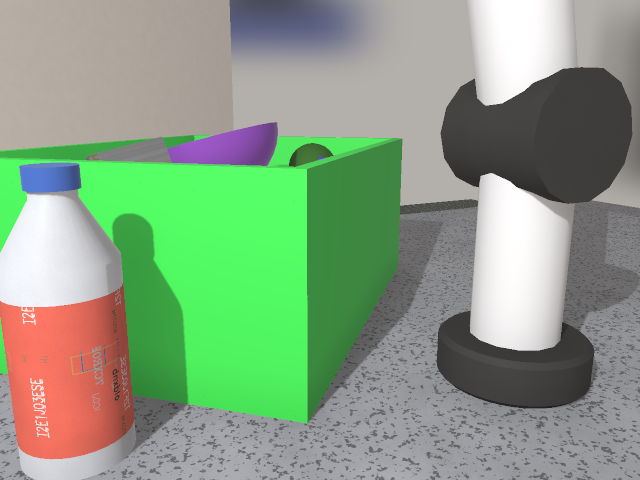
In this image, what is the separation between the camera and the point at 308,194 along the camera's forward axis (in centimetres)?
34.2

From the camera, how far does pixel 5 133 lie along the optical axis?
3.35m

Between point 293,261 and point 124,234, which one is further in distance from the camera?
point 124,234

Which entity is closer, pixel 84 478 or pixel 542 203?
pixel 84 478

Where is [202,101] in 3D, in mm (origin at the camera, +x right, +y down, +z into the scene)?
(-1065, -1255, 5058)

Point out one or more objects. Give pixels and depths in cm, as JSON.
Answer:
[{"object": "bottle", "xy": [65, 332], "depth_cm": 29.7}]

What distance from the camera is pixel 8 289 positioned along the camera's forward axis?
292 mm

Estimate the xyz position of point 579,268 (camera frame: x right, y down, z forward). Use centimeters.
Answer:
(34.6, 3.8, 74.3)

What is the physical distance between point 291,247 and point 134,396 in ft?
0.56

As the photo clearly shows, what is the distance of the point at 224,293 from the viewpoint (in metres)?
0.37

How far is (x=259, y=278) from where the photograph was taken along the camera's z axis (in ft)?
1.18

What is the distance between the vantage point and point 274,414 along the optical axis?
0.38 meters

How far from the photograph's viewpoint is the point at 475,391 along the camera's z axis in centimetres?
40.3

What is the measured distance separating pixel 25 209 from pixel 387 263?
43.3 cm

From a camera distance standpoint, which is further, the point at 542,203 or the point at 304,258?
the point at 542,203

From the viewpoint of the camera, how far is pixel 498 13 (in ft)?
1.16

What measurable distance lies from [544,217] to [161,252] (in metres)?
0.26

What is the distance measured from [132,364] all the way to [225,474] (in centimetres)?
12.5
